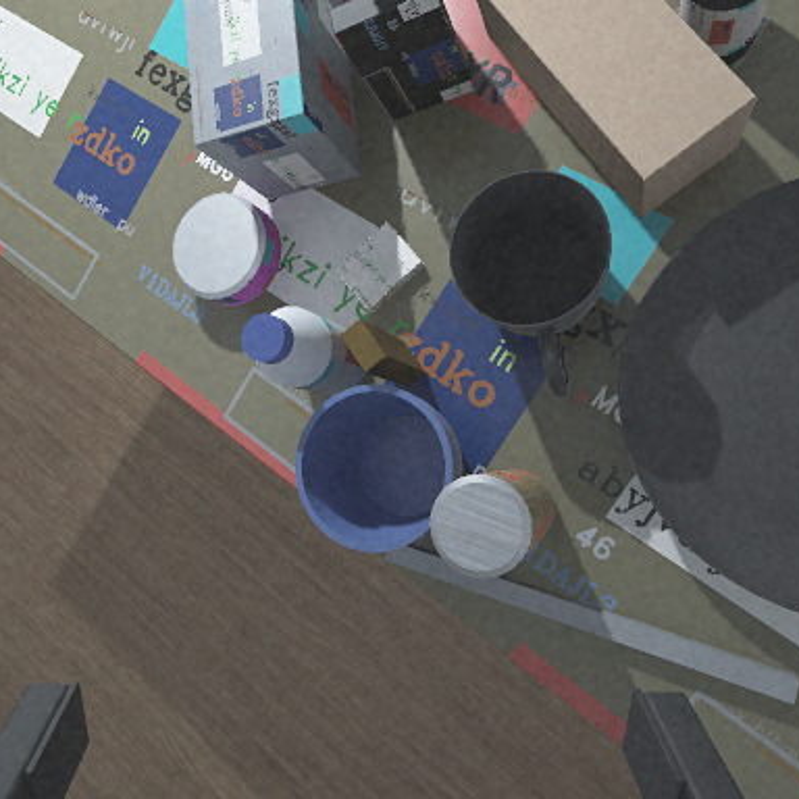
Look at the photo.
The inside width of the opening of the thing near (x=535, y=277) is 9.1 cm.
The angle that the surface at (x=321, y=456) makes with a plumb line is 6 degrees.
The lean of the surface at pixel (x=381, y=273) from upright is 90 degrees.
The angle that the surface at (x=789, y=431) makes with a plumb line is 90 degrees.
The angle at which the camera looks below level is 72 degrees.
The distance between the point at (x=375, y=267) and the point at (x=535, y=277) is 11.8 cm.
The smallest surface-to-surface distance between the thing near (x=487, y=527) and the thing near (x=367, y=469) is 0.4 cm.
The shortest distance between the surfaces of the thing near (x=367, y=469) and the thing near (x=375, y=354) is 0.6 cm.
